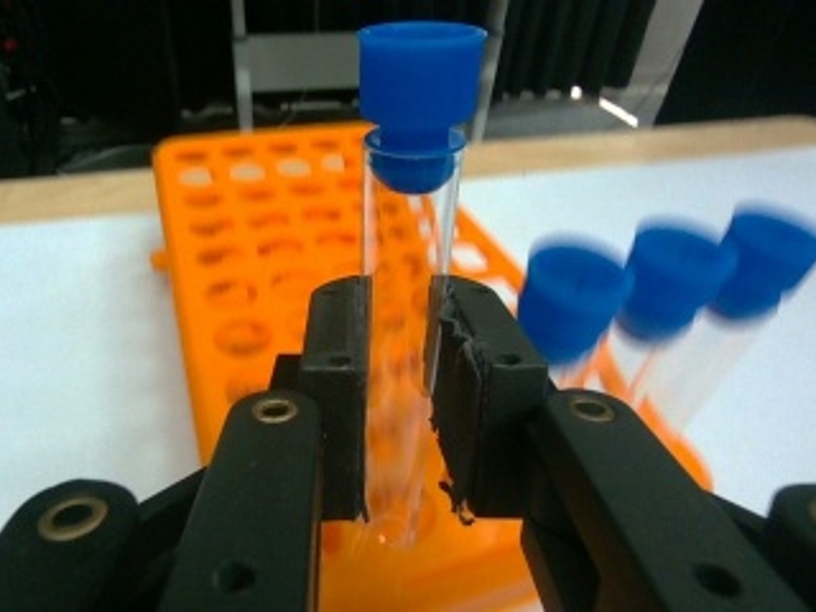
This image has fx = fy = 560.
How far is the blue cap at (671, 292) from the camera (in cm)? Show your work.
Actual size ≈ 2.0 cm
Opposite edges: (656, 339), (692, 230)
Apparent size = √((692 - 656)² + (339 - 230)²) = 115 px
Depth = focal length · actual size / apparent size = 560 · 2.0 / 115 = 9.7 cm
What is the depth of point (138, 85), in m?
1.507
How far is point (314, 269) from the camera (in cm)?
20.2
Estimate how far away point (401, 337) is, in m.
0.079
